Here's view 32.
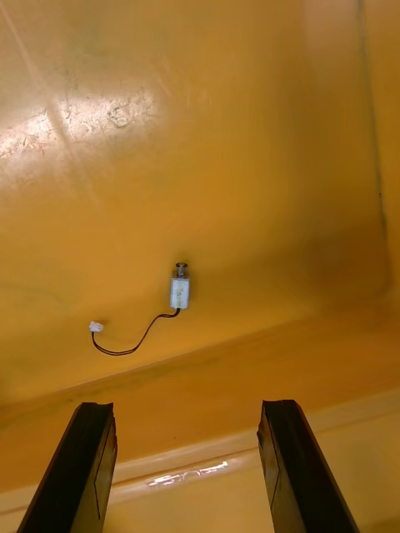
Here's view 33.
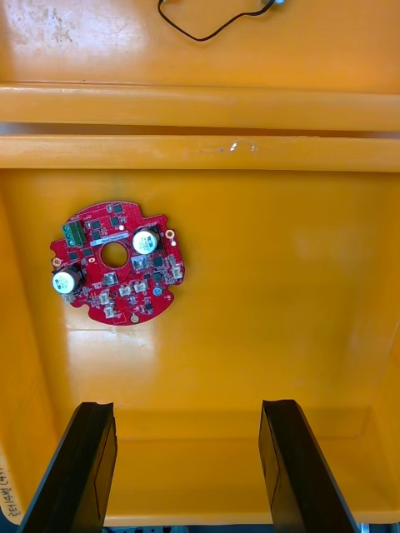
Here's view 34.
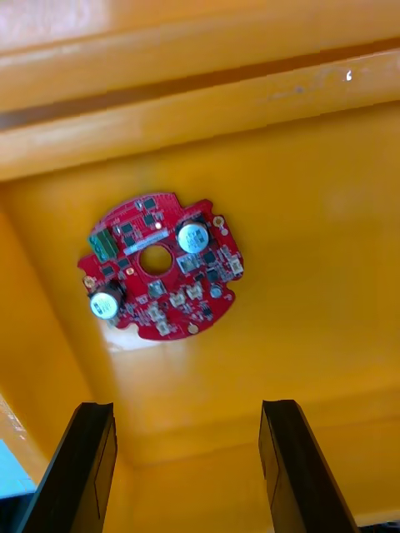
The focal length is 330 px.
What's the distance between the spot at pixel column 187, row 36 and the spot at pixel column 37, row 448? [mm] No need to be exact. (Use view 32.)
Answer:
253 millimeters
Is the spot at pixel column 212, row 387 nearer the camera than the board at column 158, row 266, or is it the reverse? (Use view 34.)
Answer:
The board at column 158, row 266
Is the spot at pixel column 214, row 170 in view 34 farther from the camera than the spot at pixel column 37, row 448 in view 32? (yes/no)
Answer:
No
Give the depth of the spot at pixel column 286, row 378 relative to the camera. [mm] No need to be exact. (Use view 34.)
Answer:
254 millimeters
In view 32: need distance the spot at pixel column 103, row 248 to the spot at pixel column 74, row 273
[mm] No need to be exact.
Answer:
25 millimeters
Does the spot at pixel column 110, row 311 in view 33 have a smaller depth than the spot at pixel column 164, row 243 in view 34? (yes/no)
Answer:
No
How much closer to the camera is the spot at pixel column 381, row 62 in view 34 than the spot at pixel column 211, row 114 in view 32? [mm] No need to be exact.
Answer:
63 millimeters
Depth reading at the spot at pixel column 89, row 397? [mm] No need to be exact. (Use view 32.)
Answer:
227 millimeters
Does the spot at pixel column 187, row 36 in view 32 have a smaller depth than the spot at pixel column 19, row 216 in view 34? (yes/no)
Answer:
Yes
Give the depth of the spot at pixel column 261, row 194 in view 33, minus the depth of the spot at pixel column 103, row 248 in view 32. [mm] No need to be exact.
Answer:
32 millimeters
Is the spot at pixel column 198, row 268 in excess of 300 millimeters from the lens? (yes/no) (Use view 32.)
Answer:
No
